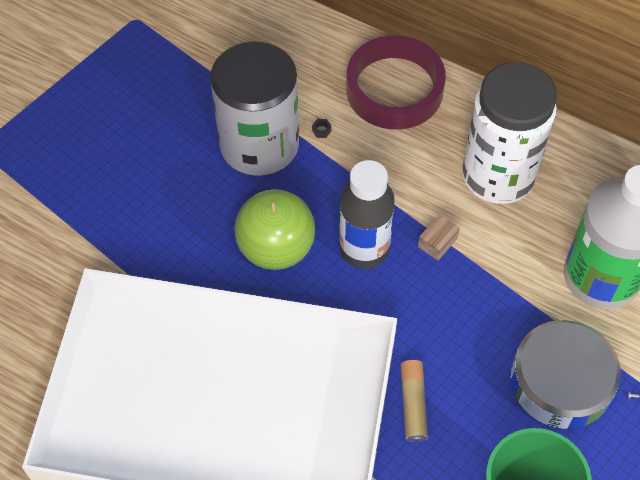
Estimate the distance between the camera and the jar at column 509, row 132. 0.954 metres
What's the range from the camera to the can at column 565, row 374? 0.931 metres
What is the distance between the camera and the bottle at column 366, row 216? 0.944 metres
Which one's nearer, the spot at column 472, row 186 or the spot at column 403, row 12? The spot at column 472, row 186
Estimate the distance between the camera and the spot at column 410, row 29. 1.597 metres
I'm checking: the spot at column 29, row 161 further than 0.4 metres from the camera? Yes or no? Yes
